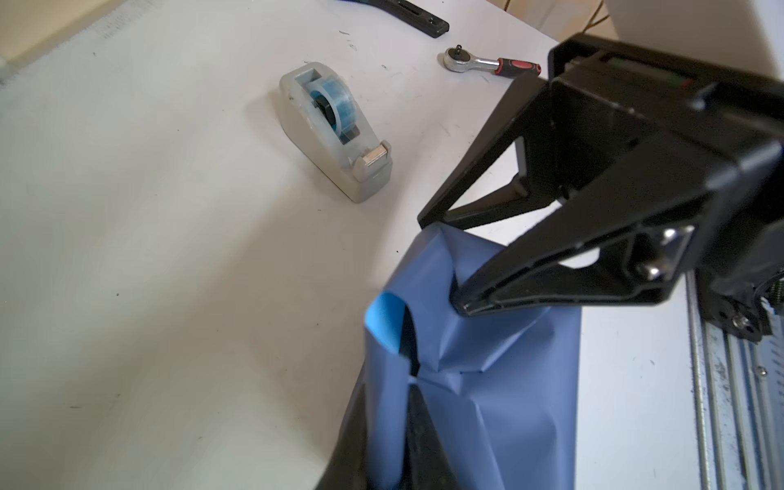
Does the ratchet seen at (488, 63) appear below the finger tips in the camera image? No.
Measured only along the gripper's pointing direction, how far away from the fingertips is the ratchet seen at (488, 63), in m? About 0.372 meters along the axis.
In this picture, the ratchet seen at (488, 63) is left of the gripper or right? Right, I think.
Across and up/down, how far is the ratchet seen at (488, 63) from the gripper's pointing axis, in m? You'd move 0.137 meters right and 0.126 meters up.
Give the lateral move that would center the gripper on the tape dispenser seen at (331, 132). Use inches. It comes to 2.0 inches left.
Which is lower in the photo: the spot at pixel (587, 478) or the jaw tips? In the photo, the spot at pixel (587, 478) appears lower than the jaw tips.
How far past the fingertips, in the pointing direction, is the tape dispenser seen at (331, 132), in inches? About 7.8 inches along the axis.
